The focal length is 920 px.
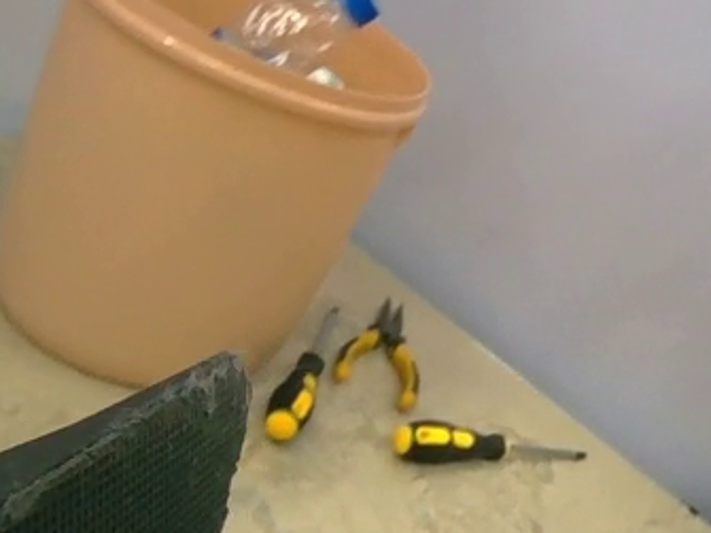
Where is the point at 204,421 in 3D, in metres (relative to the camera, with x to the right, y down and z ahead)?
(-0.020, 0.021, 0.137)

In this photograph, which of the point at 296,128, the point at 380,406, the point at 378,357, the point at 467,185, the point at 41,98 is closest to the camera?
the point at 296,128

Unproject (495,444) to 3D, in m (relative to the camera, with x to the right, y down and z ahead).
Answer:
(0.111, 0.141, 0.727)

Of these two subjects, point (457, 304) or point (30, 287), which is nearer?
point (30, 287)

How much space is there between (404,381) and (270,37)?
0.320 metres

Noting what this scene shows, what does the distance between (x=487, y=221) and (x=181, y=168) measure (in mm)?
435

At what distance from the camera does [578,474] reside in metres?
0.769

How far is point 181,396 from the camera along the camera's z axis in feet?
0.428

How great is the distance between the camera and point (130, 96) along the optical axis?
1.809 ft

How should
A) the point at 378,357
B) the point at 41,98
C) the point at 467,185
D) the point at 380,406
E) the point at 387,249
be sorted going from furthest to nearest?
the point at 387,249 > the point at 467,185 > the point at 378,357 > the point at 380,406 > the point at 41,98

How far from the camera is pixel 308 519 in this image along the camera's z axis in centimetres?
61.3

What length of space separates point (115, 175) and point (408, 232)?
1.506ft

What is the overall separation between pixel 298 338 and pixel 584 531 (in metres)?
0.277

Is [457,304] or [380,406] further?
[457,304]

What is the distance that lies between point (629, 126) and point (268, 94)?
16.50 inches

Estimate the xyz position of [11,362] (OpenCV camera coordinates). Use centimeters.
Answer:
(-20.4, 5.7, 63.5)

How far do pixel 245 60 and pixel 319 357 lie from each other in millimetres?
279

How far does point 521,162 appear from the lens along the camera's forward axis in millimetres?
899

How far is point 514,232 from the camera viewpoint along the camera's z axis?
0.916 metres

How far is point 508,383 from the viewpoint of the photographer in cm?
85.3

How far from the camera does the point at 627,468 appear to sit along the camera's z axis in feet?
2.653

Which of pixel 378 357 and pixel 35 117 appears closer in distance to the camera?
pixel 35 117

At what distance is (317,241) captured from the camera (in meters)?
0.634
